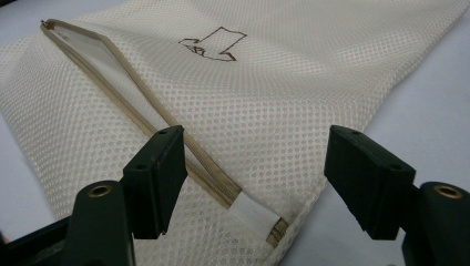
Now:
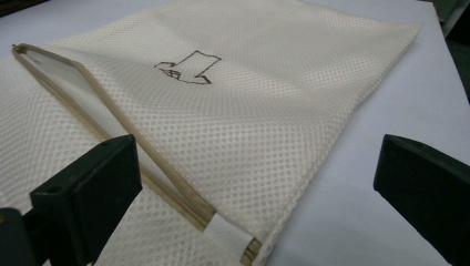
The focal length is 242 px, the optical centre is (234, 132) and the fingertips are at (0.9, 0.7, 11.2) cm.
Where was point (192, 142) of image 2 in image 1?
[218, 119]
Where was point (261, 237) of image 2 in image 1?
[288, 218]
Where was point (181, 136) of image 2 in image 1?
[207, 113]
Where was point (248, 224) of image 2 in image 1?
[275, 204]
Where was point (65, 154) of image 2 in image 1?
[93, 127]
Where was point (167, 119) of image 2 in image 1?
[193, 94]
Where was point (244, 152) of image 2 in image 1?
[272, 130]
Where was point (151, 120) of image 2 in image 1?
[176, 95]
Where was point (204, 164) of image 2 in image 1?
[230, 142]
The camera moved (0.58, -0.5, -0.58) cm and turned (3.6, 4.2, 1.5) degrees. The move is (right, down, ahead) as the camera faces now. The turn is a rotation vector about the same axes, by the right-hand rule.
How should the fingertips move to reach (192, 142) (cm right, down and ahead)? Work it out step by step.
In image 1: (218, 119)
Lens distortion: small
Without the rotation = (218, 119) rotated by (-3.6, -4.2, -1.5) degrees = (200, 135)
Disparity in x = 200 − 192 = 8 px, too small to triangulate
Estimated depth ≈ 15.1 cm
Right of the camera = (x − centre x) × depth / focal length = (192 − 234) × 15.1 / 242 = -2.6 cm
Down from the camera = (y − centre y) × depth / focal length = (142 − 132) × 15.1 / 242 = 0.6 cm
Offset = (right, down, depth) − fingertips = (-2.6, 0.6, 15.1) − (0.9, 0.7, 11.2) = (-3.5, -0.1, 3.9) cm
Is that point where the fingertips would close? no
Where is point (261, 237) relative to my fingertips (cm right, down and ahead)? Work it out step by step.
In image 1: (288, 218)
Lens distortion: small, but the point shifts too little to triangulate reliably
Estimated depth ≈ 12.5 cm
Right of the camera = (x − centre x) × depth / focal length = (261 − 234) × 12.5 / 242 = 1.4 cm
Down from the camera = (y − centre y) × depth / focal length = (237 − 132) × 12.5 / 242 = 5.4 cm
Offset = (right, down, depth) − fingertips = (1.4, 5.4, 12.5) − (0.9, 0.7, 11.2) = (0.5, 4.7, 1.3) cm
Is that point where the fingertips would close? no
